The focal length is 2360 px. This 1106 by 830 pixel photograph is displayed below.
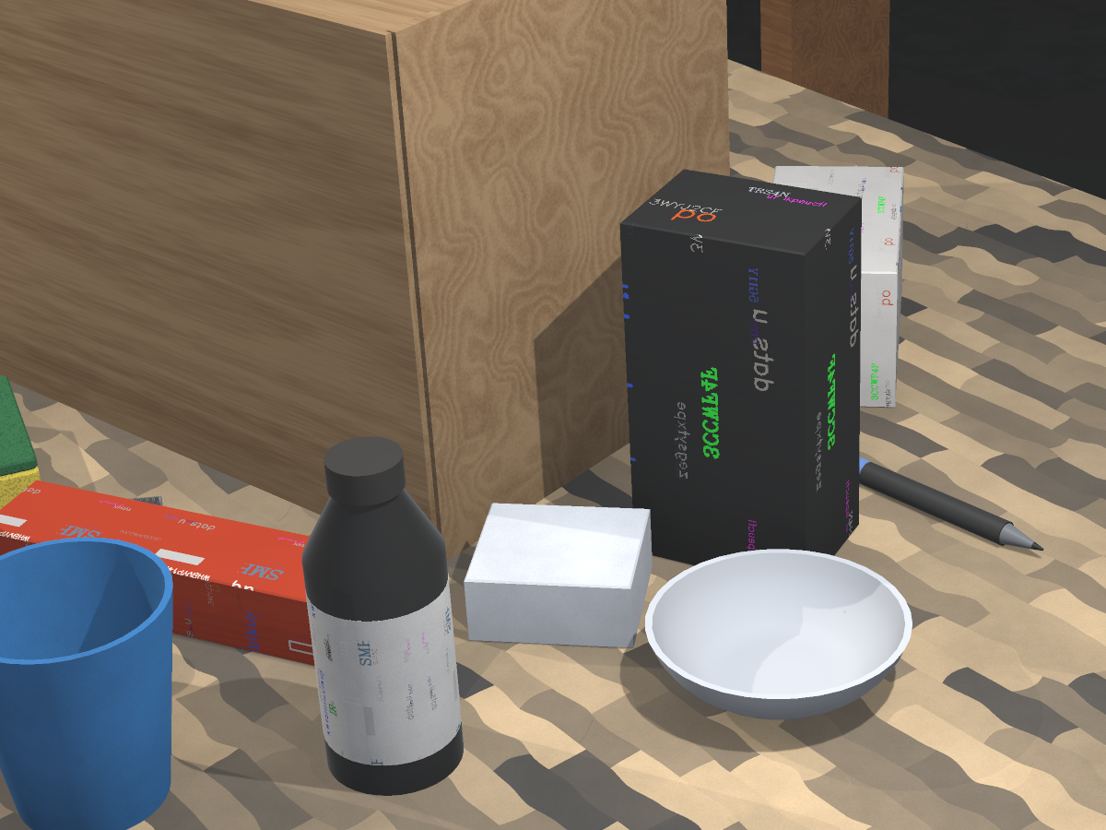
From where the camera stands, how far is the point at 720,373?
3.326 ft

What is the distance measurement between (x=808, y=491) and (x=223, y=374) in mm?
296

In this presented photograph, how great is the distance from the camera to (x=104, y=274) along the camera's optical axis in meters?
1.166

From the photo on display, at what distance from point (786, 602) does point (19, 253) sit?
1.480 feet

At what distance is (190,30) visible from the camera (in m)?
1.043

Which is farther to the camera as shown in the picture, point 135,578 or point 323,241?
point 323,241

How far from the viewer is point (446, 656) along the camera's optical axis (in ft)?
3.029

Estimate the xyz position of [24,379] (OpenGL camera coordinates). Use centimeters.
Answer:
(-28.2, 1.9, -125.7)

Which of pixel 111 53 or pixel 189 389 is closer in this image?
pixel 111 53

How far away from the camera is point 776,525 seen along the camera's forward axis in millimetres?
1036

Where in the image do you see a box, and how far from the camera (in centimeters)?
[743,365], 100.6 centimeters

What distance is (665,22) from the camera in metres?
1.098

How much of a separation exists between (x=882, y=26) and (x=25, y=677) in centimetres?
210.9

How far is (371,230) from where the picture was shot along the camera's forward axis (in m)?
1.016

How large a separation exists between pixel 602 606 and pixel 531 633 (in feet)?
0.116

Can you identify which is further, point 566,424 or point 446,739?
point 566,424

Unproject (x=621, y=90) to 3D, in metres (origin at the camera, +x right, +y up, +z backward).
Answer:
(0.032, 0.149, -1.087)

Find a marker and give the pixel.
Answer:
(943, 506)

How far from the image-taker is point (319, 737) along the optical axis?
0.972m
